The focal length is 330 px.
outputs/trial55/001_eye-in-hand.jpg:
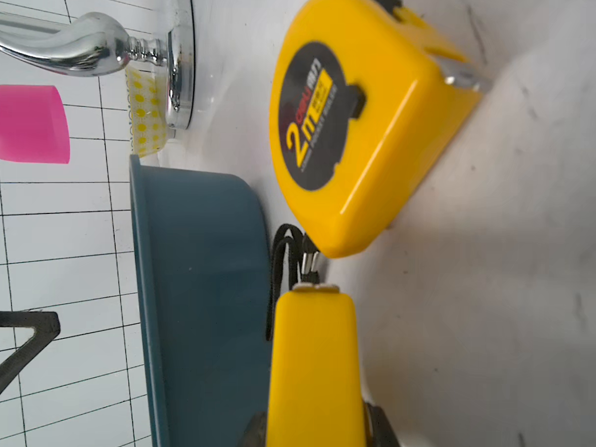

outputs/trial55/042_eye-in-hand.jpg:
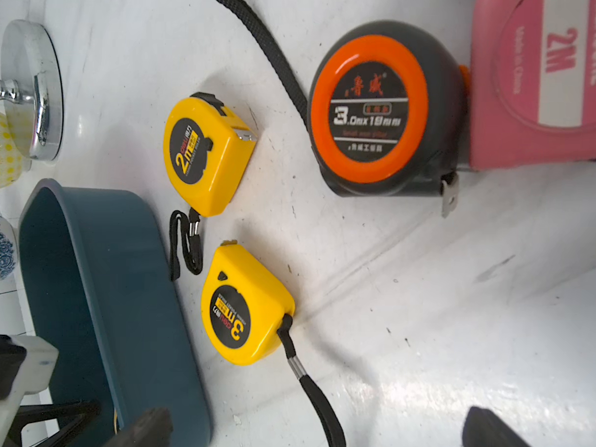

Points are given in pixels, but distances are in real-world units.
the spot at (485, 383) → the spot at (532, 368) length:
19 millimetres
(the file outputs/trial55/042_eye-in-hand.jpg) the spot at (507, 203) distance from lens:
118 millimetres
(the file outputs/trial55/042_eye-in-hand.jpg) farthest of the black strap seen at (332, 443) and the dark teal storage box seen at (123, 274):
The dark teal storage box
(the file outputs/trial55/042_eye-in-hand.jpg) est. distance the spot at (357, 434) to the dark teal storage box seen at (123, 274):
186 millimetres
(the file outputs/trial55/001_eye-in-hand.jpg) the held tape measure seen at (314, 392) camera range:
74 millimetres
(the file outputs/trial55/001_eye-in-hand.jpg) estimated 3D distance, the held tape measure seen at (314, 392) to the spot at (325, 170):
51 millimetres
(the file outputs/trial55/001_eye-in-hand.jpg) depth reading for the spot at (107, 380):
679 millimetres
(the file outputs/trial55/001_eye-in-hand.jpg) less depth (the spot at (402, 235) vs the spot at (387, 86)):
The spot at (387, 86)
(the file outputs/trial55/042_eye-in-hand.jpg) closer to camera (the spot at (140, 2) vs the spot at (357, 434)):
The spot at (357, 434)
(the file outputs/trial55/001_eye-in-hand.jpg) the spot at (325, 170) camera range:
87 millimetres
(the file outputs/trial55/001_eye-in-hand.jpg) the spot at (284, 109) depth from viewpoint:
102 millimetres
